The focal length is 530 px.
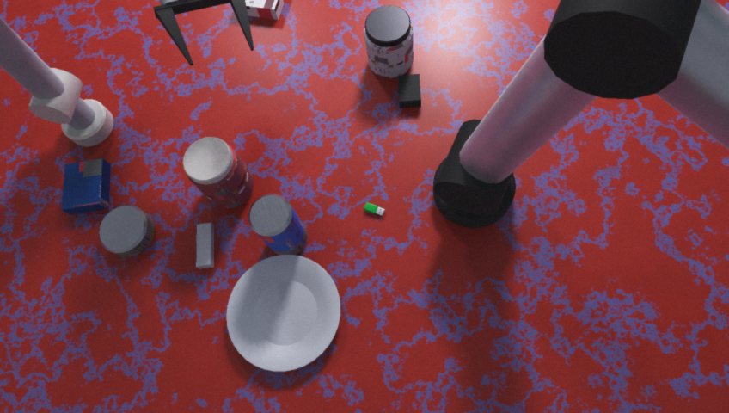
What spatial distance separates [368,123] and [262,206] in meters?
0.275

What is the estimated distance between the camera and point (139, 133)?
0.992m

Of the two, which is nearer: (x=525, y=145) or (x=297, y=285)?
(x=525, y=145)

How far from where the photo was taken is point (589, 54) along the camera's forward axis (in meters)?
0.411

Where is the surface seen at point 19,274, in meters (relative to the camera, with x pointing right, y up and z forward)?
(-0.594, -0.118, 0.916)

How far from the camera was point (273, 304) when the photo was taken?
0.850 meters

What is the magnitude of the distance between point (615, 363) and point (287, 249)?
1.697ft

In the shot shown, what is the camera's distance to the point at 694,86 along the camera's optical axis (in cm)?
41.5

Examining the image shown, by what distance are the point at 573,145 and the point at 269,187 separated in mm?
524

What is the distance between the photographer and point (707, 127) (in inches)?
17.60

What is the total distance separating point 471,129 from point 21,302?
795mm

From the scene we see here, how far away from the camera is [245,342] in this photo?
0.823 m

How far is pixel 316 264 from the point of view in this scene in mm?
850

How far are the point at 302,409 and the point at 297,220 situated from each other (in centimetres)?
28.1

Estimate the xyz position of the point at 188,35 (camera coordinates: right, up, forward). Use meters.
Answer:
(-0.350, 0.340, 1.060)

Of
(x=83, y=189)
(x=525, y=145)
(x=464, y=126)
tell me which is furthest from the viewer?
(x=83, y=189)

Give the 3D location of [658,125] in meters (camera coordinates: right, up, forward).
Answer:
(0.495, 0.137, 0.895)

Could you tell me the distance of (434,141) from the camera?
926 mm

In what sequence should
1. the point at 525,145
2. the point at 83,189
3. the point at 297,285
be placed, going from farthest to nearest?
1. the point at 83,189
2. the point at 297,285
3. the point at 525,145

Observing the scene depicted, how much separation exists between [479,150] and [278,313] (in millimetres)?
407

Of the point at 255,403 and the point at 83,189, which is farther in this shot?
the point at 83,189

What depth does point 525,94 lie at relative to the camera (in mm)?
536

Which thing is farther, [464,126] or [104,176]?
[104,176]
